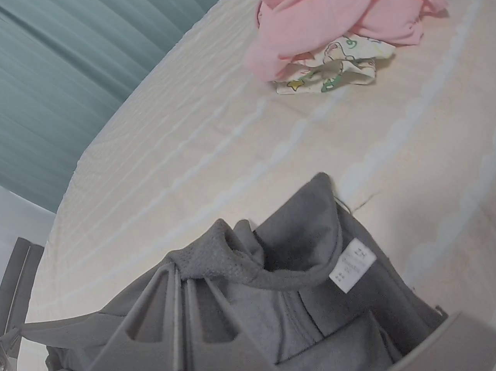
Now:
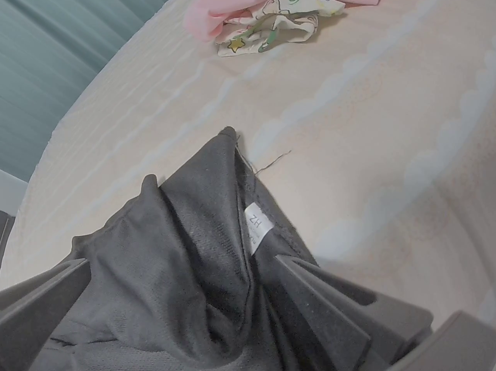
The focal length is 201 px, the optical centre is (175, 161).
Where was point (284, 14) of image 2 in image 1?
[350, 60]
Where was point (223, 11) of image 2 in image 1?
[290, 54]
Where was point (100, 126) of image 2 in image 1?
[144, 160]
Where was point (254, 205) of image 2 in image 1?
[356, 240]
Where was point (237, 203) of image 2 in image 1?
[342, 240]
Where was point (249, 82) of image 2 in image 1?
[321, 123]
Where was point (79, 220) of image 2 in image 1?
[138, 259]
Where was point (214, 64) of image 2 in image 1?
[276, 102]
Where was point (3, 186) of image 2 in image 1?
[25, 214]
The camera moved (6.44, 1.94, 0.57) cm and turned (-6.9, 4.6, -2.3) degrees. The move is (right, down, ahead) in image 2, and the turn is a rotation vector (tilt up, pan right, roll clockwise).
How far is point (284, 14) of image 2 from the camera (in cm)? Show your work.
In image 1: (350, 60)
Lens distortion: too large to triangulate
Estimated depth ≈ 13.4 cm
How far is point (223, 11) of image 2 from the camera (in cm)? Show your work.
In image 1: (290, 54)
Lens distortion: too large to triangulate
Estimated depth ≈ 16.8 cm
